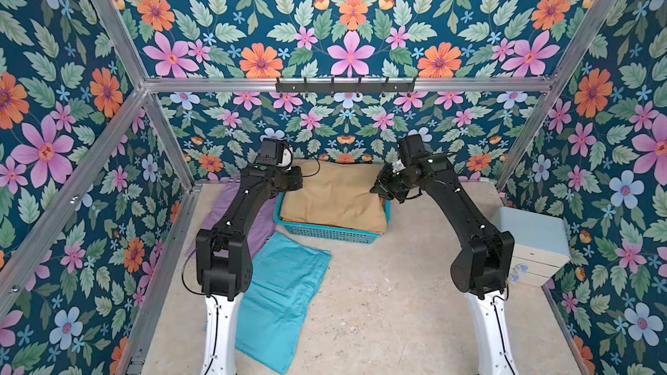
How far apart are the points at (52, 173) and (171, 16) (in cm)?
47.5
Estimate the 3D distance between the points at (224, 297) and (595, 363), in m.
0.946
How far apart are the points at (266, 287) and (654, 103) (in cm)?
100.0
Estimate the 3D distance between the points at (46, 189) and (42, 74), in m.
0.229
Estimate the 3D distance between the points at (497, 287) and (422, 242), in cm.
42.7
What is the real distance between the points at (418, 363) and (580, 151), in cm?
71.7
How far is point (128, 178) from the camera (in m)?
0.928
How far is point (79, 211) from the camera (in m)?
0.749
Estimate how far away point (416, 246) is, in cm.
105.0
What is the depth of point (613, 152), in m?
0.784
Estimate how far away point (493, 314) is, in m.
0.645
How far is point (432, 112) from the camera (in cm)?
104.8
